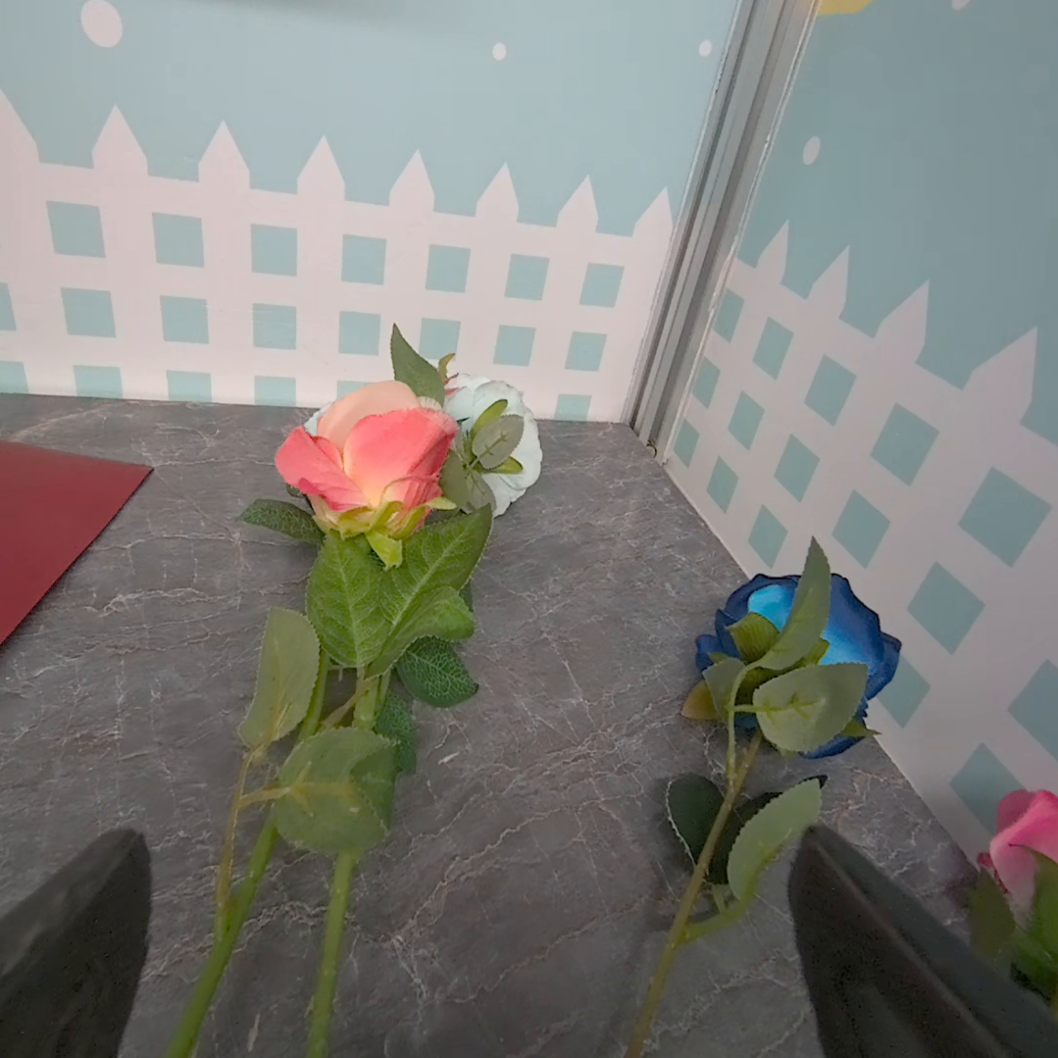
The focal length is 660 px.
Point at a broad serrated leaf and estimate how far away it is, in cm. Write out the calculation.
Position in the image: (337, 773)
Opposite edges: (278, 783), (392, 797)
Apparent size = √((392 − 278)² + (797 − 783)²) = 115 px
Physical size ≈ 3.4 cm
Depth = focal length × physical size ÷ apparent size = 660 × 3.4 ÷ 115 = 19.5 cm
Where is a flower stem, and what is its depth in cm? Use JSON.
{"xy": [735, 777], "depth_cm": 23.8}
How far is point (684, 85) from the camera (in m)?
0.445
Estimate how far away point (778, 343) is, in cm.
43.1
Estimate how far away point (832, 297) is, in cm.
38.7
